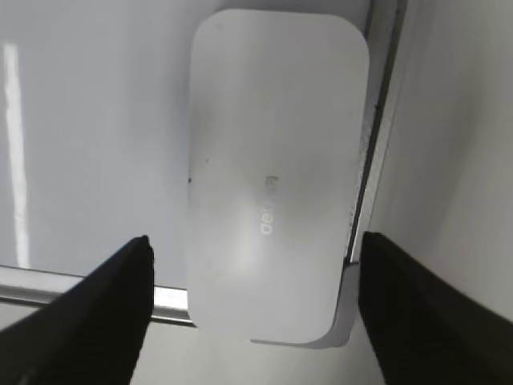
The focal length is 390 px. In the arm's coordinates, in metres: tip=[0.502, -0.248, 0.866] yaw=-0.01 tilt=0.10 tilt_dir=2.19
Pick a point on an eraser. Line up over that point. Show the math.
Eraser: pixel (276, 168)
Spot straight below the gripper: (258, 206)
Offset right in the picture ≈ 0.008 m
Offset up in the picture ≈ 0.016 m
Picture right, in the arm's axes = (cos(yaw), sin(yaw)) = (cos(-0.01), sin(-0.01)) = (1.000, -0.010)
Picture up, in the arm's axes = (-sin(yaw), cos(yaw)) = (0.010, 1.000)
Move = offset right · picture right + offset up · picture up = 0.008 · (1.000, -0.010) + 0.016 · (0.010, 1.000) = (0.008, 0.016) m
Target = tip + move = (0.502, -0.248) + (0.008, 0.016) = (0.510, -0.232) m
Distance to move = √(0.008² + 0.016²) = 0.018 m
Lined up before the move (within 0.02 m)? 0.018 < 0.02, so yes
